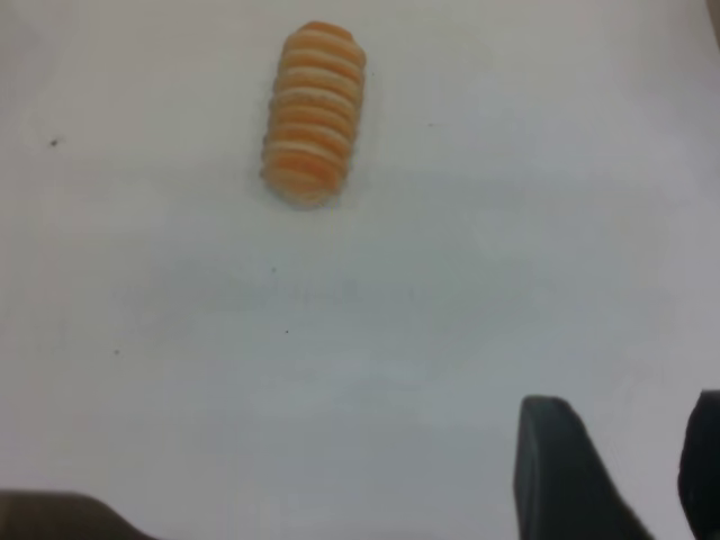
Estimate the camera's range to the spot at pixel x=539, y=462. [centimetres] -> The camera is 10.4 cm from the spot at pixel x=539, y=462.
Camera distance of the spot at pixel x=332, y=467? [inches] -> Looks like 16.1 in.
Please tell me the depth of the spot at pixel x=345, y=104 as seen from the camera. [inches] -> It's roughly 18.9 in from the lens.
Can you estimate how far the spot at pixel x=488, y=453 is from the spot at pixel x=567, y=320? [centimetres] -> About 10.6 cm, straight-line.
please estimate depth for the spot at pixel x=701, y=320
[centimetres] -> It's roughly 45.7 cm from the lens.
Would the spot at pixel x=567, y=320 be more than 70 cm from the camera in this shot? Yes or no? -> No
